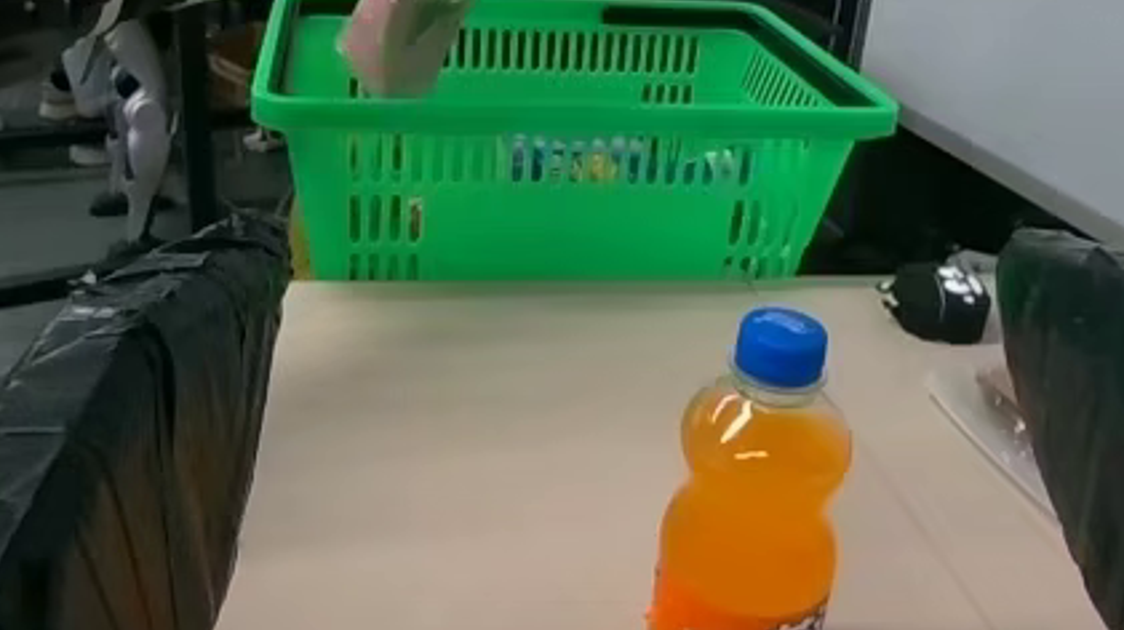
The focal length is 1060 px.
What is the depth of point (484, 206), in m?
0.69
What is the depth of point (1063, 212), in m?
1.05
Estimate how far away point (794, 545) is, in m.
0.34
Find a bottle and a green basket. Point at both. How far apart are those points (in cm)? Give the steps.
Bottle: pixel (743, 585), depth ≈ 34.2 cm
Green basket: pixel (594, 140), depth ≈ 68.1 cm
Difference in the image plane ≈ 16.0 cm
Depth difference = 68.1 − 34.2 = 33.9 cm
Distance = √(difference in the image plane² + depth difference²) = √(16.0² + 33.9²) = 37.5 cm
